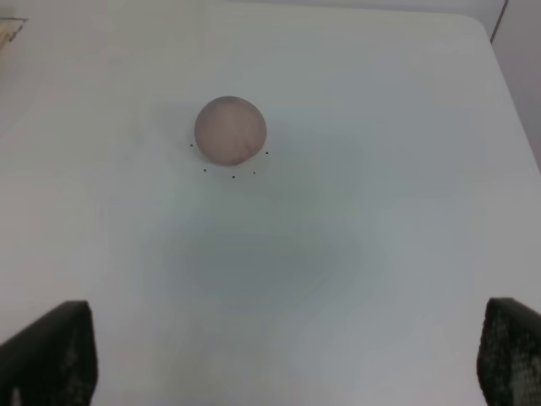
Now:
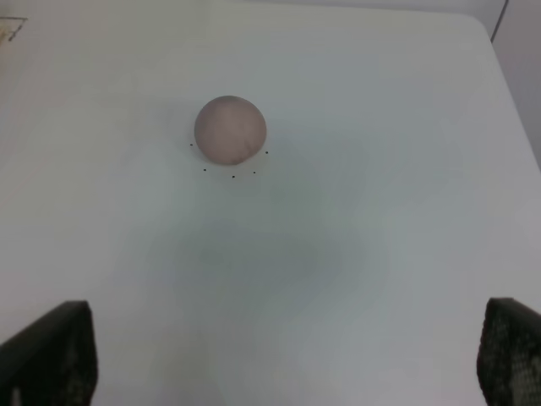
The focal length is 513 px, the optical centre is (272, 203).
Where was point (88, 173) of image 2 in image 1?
[88, 174]
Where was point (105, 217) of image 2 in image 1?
[105, 218]
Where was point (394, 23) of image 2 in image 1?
[394, 24]
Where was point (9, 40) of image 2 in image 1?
[10, 40]
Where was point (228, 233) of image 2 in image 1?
[228, 233]
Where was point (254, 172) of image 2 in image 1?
[254, 173]
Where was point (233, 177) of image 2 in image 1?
[233, 177]
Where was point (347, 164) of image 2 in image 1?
[347, 164]
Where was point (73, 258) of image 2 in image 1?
[74, 258]
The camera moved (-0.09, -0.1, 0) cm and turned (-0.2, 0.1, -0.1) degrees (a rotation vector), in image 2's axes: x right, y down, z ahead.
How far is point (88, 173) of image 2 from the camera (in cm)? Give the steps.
In image 1: (88, 174)
Lens distortion: small
Corrected for the turn = (88, 174) rotated by (0.2, -0.1, 0.1) degrees = (87, 172)
Shift in x = 87 − 88 = -1 px, too small to triangulate
Depth by eye ≈ 43.9 cm
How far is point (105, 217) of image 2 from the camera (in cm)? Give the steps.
In image 1: (105, 218)
Lens distortion: small
Corrected for the turn = (105, 218) rotated by (0.2, -0.1, 0.1) degrees = (104, 216)
Shift in x = 104 − 105 = -1 px, too small to triangulate
Depth by eye ≈ 41.0 cm
